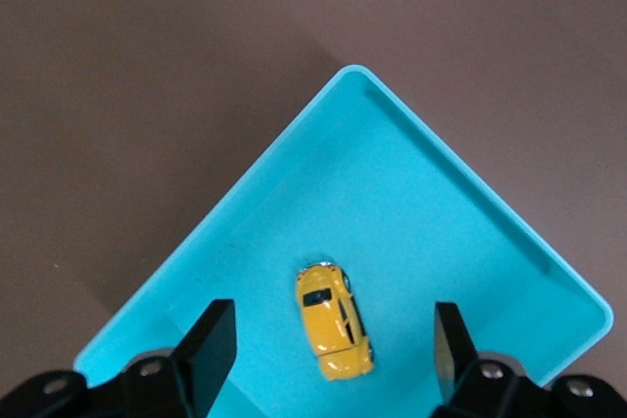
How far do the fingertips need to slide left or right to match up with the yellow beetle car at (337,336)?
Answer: Something like 1.3 centimeters to the left.
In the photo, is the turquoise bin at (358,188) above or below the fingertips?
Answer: The turquoise bin at (358,188) appears above the fingertips in the photo.
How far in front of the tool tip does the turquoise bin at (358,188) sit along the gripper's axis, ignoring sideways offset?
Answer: Estimated 23.8 centimeters.
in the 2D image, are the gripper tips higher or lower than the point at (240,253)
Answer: The gripper tips are lower in the 2D image.
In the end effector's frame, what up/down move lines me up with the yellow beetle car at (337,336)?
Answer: It's 11.9 centimeters down.
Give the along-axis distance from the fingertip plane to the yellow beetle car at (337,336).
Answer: Still 20.9 centimeters.
